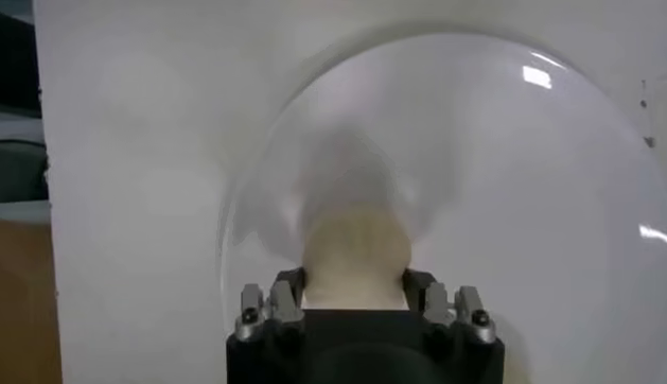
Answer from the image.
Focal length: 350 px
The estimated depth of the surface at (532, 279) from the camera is 0.251 metres.
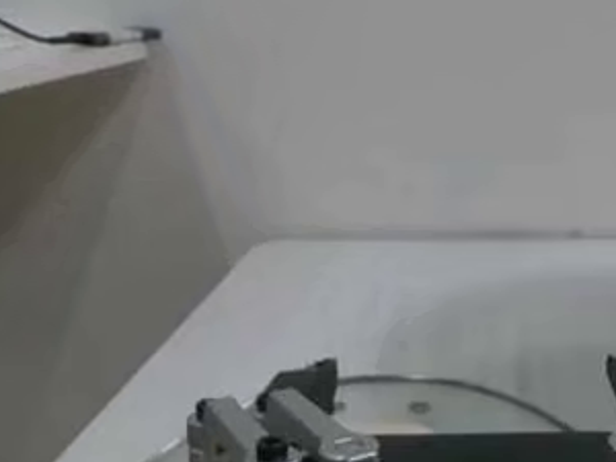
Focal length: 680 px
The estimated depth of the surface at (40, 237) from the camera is 0.834 metres.
